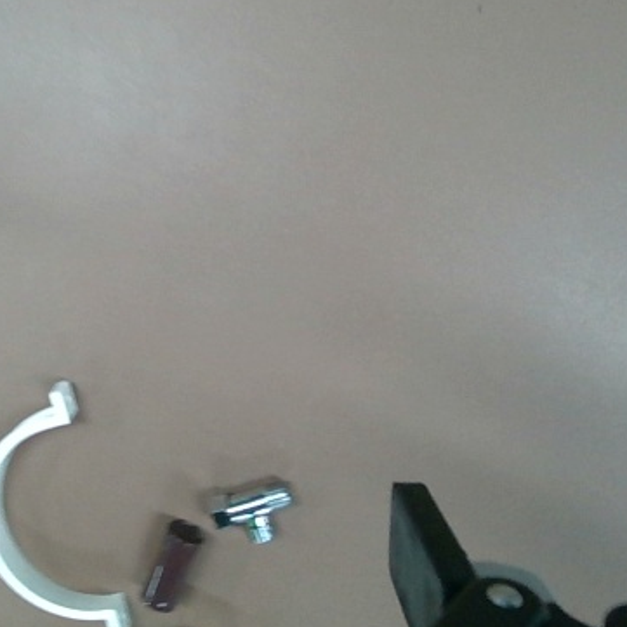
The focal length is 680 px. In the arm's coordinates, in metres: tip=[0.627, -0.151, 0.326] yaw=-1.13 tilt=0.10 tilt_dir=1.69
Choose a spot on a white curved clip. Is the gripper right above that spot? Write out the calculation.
White curved clip: pixel (32, 584)
Going straight down, the gripper lands at: (263, 323)
Gap right in the image: about -0.183 m
Gap up in the image: about -0.203 m
Image right, in the arm's axes = (cos(yaw), sin(yaw)) = (cos(-1.13), sin(-1.13)) = (0.427, -0.904)
Image up, in the arm's axes = (-sin(yaw), cos(yaw)) = (0.904, 0.427)
Move = gap right * image right + gap up * image up = -0.183 * (0.427, -0.904) + (-0.203) * (0.904, 0.427) = (-0.262, 0.079) m
New position = tip + move = (0.627, -0.151) + (-0.262, 0.079) = (0.365, -0.072) m
Distance to move = sqrt((-0.262)^2 + 0.079^2) = 0.274 m
Lined up (within 0.02 m)? 0.274 >= 0.02, so no
